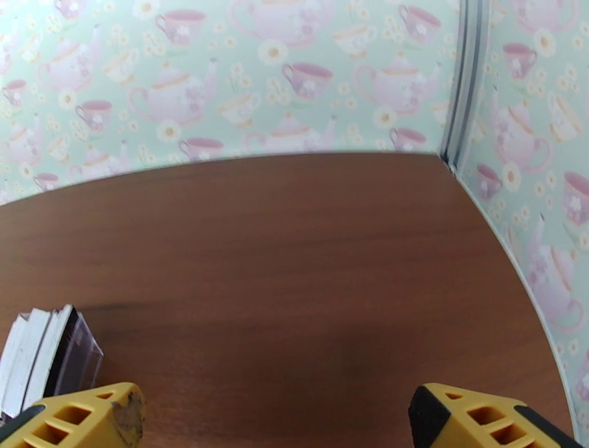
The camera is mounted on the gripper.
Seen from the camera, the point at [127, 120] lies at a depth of 395 millimeters.
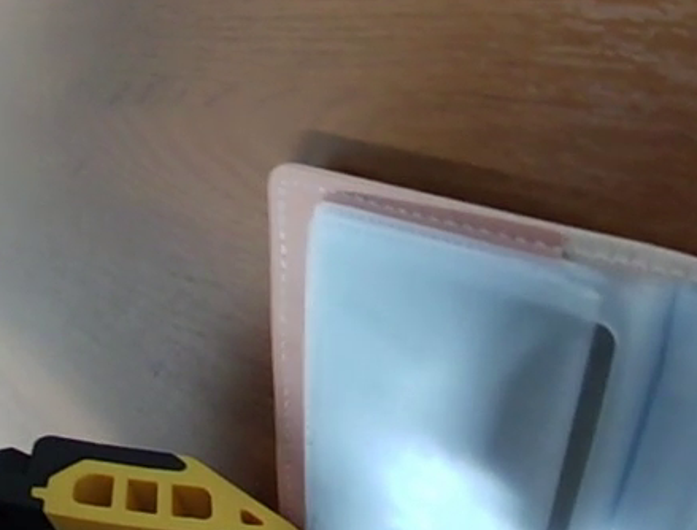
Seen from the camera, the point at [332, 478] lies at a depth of 136 millimeters.
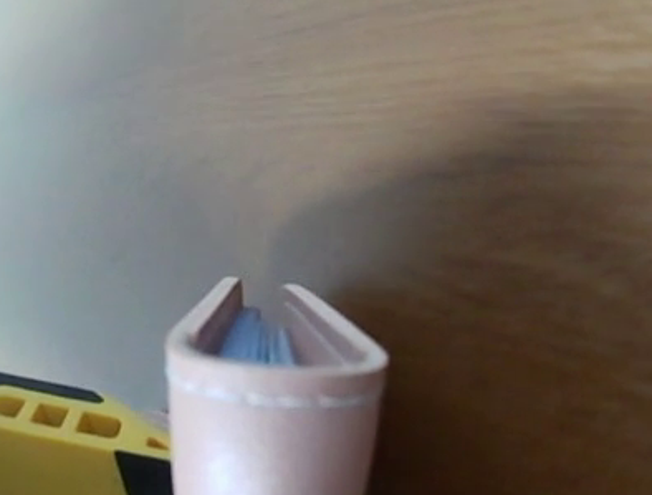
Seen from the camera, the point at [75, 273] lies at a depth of 239 millimeters.
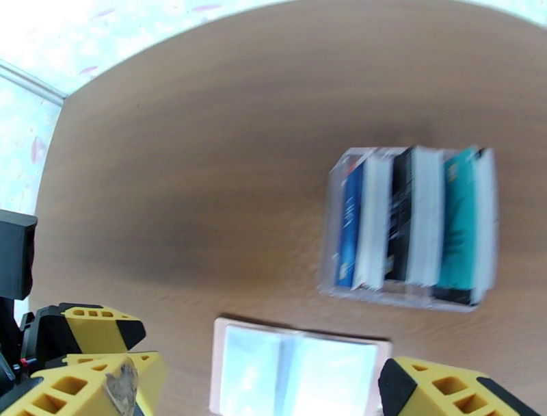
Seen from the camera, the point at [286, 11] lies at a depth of 308 millimeters.
